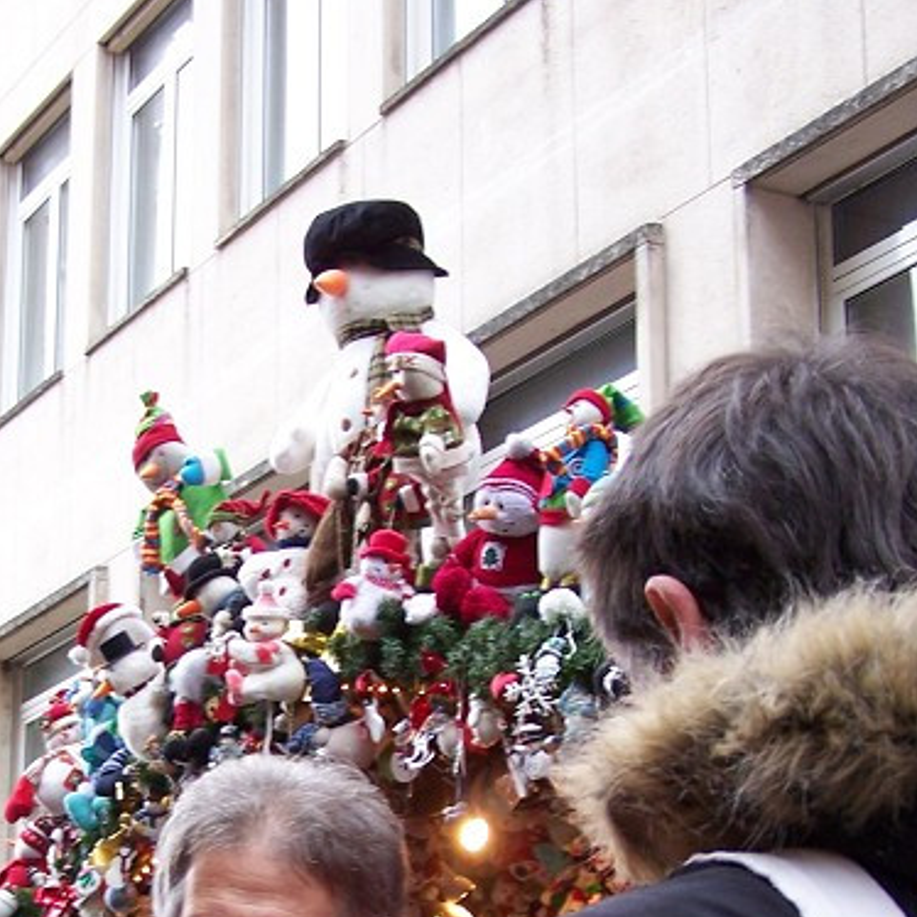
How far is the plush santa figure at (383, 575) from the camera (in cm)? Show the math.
Opposite edges: (377, 529), (377, 631)
True span ≈ 23.0 cm
Span in pixels = 631 - 529 = 102 px
Focal length ≈ 2270 px
Depth = focal length × true span / span in pixels = 2270 × 23.0 / 102 = 511.9 cm
